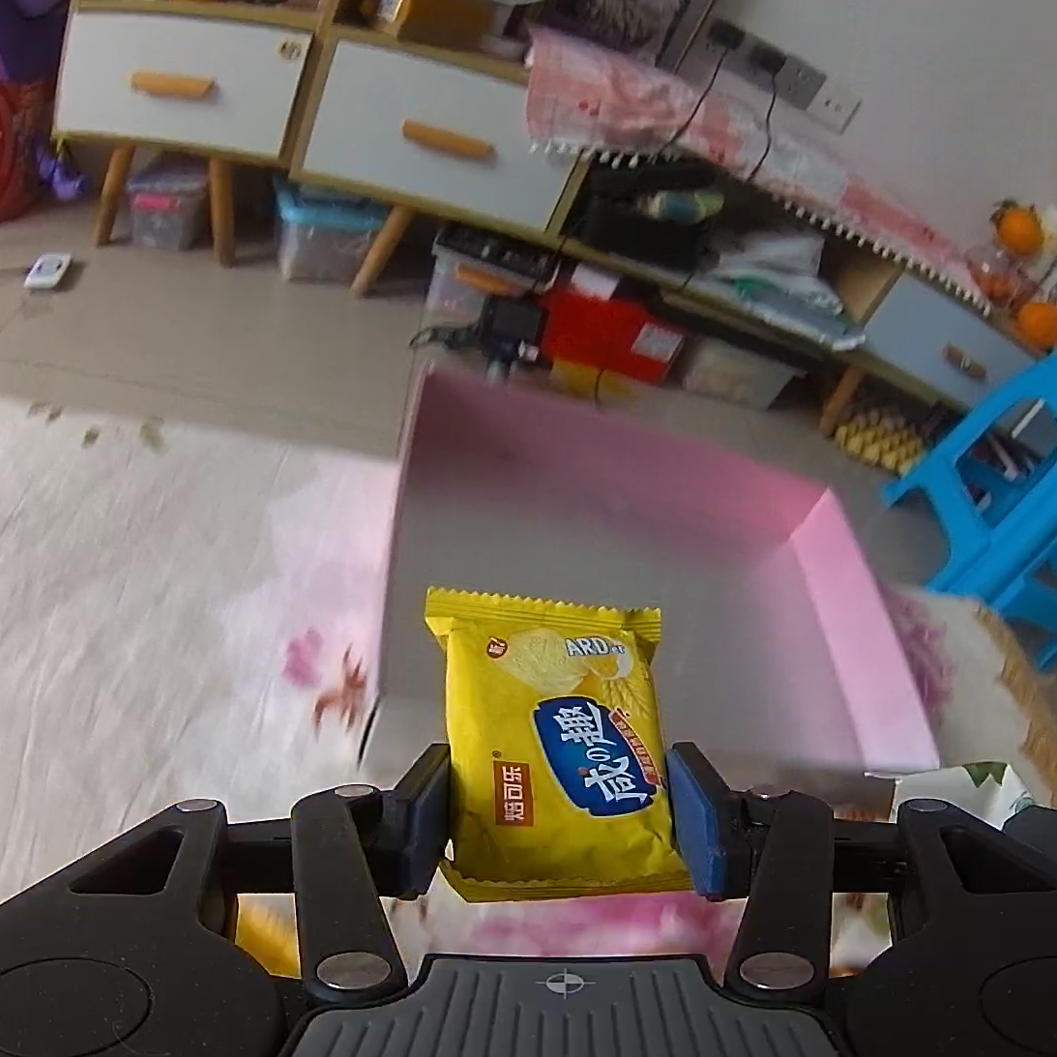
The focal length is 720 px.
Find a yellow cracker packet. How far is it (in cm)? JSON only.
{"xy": [559, 804], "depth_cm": 13.9}
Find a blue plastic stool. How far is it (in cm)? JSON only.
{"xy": [1011, 555], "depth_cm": 99.0}
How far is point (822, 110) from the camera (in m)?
1.04
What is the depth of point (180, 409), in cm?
75.5
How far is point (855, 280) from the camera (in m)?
1.09
